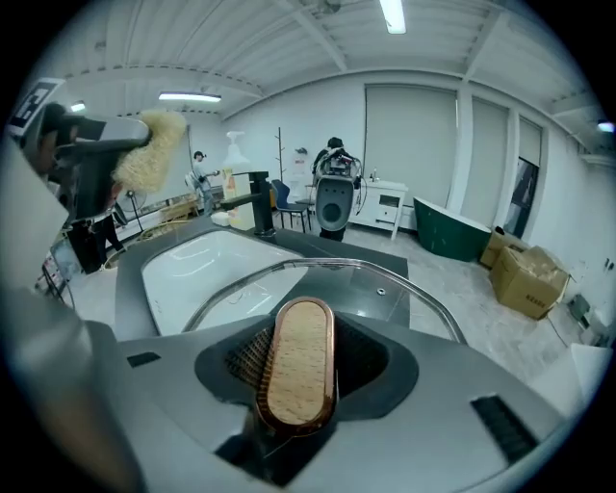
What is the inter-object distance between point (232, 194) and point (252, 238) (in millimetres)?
149

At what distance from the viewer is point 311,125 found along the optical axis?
95.28 inches

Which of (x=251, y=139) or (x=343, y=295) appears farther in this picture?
(x=251, y=139)

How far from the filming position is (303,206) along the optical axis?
7.124 feet

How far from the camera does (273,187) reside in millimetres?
1940

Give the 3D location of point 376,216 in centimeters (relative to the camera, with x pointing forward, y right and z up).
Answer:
(205.1, 103.9, 40.9)

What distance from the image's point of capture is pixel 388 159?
2.126 meters

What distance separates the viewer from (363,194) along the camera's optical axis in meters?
2.024

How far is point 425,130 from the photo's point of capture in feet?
5.262

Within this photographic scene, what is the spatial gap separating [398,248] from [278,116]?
3.561 m

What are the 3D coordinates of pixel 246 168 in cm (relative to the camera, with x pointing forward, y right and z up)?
(39.2, -18.2, 22.7)

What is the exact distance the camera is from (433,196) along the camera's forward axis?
196.8cm

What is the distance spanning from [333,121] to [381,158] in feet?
3.674

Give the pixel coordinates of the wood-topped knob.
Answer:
(299, 371)

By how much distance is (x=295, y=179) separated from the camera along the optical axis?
2891 mm

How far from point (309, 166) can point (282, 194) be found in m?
1.138

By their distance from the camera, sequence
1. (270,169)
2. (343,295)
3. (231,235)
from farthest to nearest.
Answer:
(270,169), (231,235), (343,295)

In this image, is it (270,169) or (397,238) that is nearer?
(397,238)
